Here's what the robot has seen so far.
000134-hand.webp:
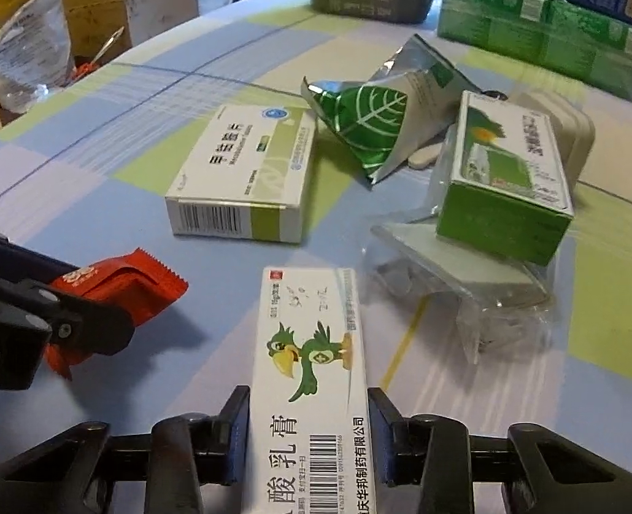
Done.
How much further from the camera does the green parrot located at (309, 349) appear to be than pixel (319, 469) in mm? 31
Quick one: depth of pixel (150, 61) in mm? 450
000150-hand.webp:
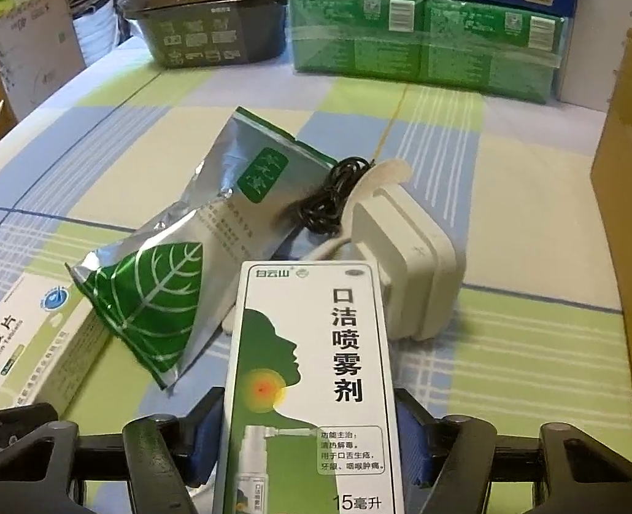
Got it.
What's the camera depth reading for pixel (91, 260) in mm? 223
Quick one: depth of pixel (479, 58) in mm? 383
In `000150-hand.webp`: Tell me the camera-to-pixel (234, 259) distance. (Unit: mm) 244
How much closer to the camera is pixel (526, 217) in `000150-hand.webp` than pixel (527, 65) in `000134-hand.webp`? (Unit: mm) 191
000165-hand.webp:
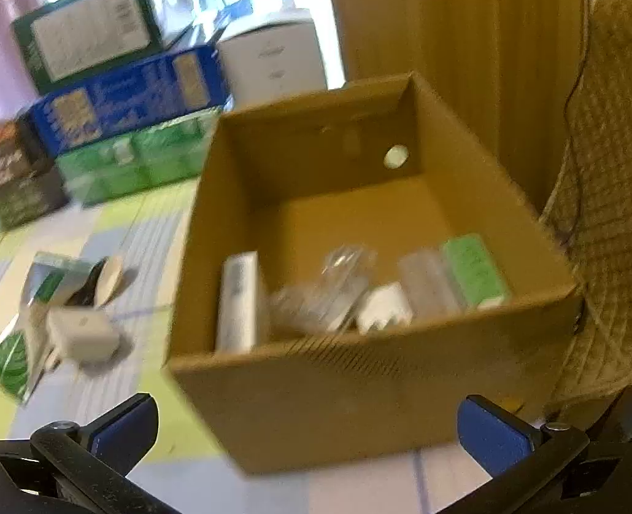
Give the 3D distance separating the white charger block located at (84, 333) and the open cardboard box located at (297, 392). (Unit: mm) 253
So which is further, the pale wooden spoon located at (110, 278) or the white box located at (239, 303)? pale wooden spoon
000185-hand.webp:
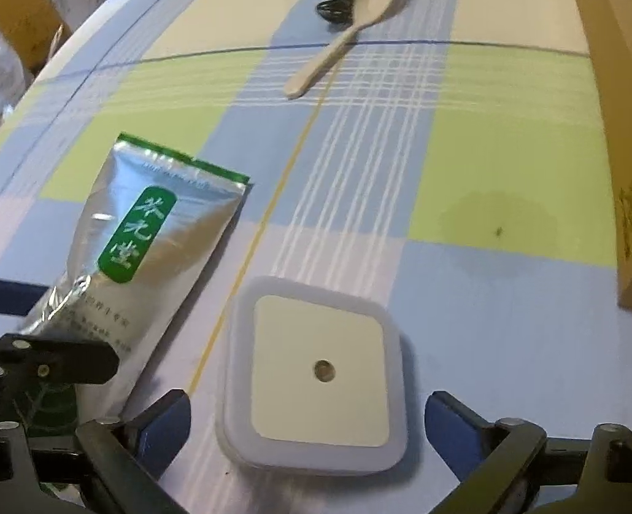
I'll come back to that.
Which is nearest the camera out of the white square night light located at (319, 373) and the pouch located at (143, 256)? white square night light
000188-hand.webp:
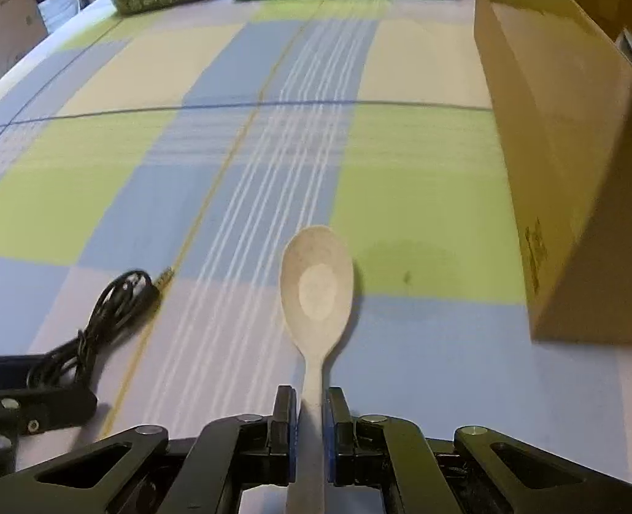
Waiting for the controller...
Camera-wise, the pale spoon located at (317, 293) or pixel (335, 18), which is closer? pale spoon located at (317, 293)
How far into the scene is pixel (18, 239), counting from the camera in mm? 270
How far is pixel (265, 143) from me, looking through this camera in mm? 304
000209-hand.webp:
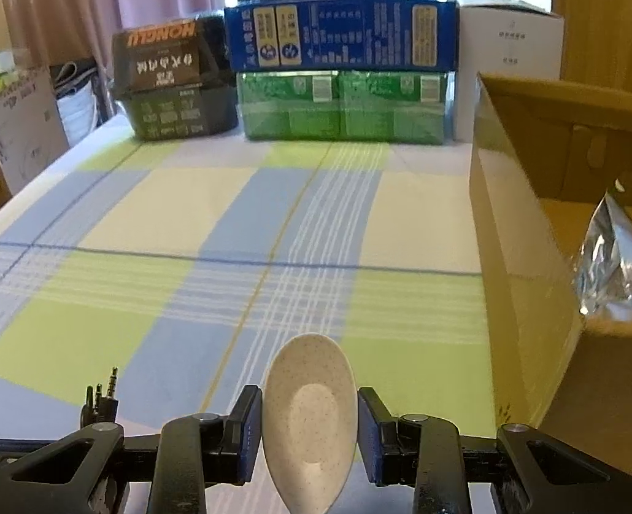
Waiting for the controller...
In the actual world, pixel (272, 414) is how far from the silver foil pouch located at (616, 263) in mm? 243
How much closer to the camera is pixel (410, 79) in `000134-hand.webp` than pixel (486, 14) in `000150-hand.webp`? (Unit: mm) 50
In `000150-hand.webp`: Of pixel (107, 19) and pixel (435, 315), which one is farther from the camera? pixel (107, 19)
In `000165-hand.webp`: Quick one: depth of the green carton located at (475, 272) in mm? 321
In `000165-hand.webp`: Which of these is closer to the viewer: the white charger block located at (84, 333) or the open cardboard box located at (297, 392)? open cardboard box
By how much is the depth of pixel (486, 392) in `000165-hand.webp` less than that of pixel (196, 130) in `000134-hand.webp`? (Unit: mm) 92
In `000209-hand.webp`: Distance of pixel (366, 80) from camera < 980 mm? yes
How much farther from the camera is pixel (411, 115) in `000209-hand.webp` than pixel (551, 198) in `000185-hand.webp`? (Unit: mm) 329
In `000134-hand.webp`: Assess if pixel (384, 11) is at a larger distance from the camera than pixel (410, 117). yes
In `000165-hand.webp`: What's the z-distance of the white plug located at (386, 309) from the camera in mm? 350
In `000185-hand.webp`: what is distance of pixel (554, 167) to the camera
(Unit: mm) 215
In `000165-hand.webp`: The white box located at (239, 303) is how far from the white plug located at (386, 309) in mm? 113
